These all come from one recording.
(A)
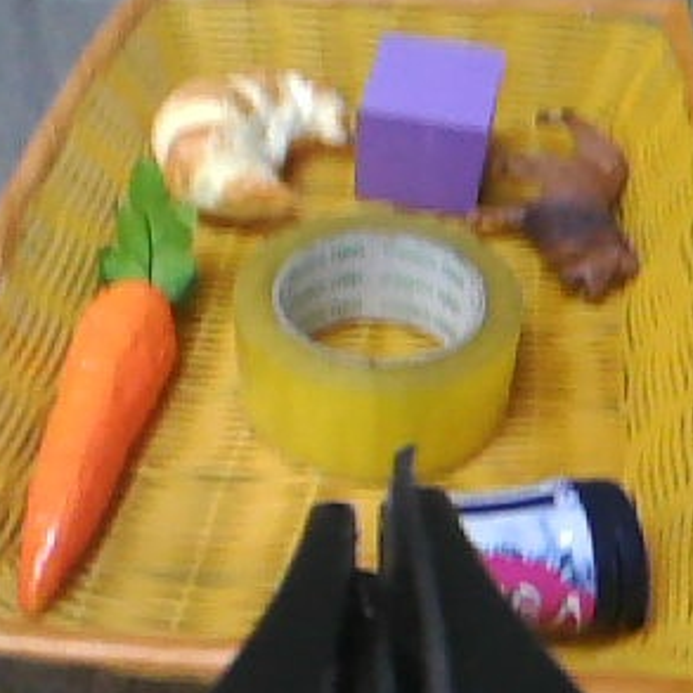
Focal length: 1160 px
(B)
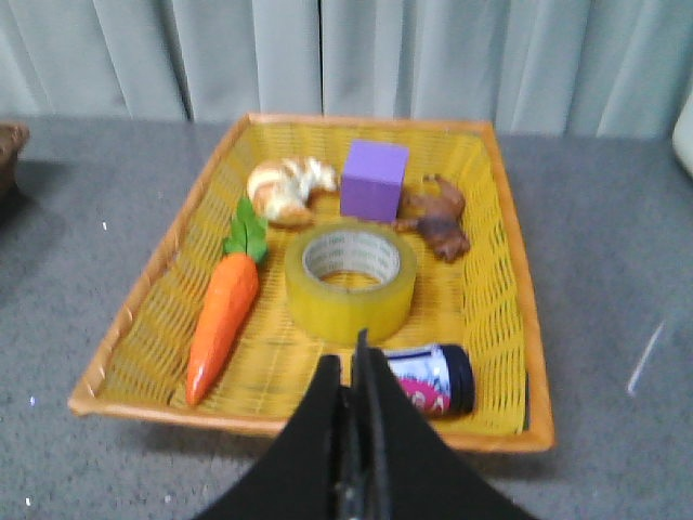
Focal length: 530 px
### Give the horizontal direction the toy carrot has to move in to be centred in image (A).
Right.

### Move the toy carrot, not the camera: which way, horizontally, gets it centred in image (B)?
Right.

